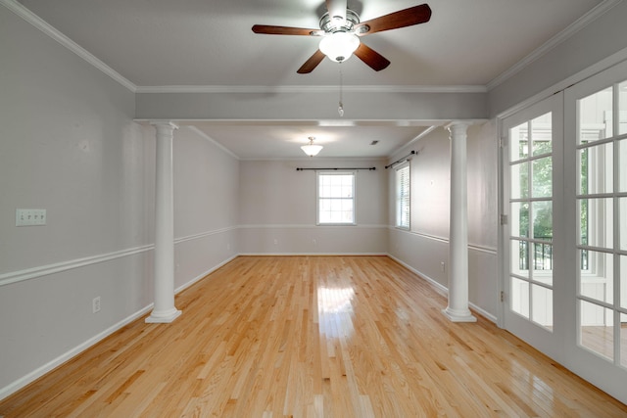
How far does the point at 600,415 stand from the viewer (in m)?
1.64

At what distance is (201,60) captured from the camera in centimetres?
256

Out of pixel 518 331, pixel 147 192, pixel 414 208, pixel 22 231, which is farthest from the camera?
pixel 414 208

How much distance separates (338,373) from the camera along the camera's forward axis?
2080 millimetres

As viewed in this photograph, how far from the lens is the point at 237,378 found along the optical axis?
203 centimetres

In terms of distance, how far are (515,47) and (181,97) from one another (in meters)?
3.30

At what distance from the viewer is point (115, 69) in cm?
273

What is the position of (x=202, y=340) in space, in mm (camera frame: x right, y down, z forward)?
(-1044, 1233, 2633)

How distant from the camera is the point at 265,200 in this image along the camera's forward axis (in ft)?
24.0

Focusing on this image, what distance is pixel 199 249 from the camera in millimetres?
4828

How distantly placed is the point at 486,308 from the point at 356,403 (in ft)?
7.24

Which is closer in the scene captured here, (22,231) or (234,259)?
(22,231)

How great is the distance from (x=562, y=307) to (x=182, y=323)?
11.5ft

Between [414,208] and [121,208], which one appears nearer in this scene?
[121,208]

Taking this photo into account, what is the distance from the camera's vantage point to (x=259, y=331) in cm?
281

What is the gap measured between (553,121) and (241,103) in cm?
293

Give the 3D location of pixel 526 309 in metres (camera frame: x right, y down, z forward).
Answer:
(1.98, 0.94, 2.61)

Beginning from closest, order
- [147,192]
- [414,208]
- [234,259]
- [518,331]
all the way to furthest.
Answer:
[518,331] < [147,192] < [414,208] < [234,259]

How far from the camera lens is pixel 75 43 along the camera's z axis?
2.31m

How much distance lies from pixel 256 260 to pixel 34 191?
4846 mm

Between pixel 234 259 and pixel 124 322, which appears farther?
pixel 234 259

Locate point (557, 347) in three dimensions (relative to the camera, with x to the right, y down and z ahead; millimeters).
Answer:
(1949, 1102, 2236)

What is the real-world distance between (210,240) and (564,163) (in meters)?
5.11
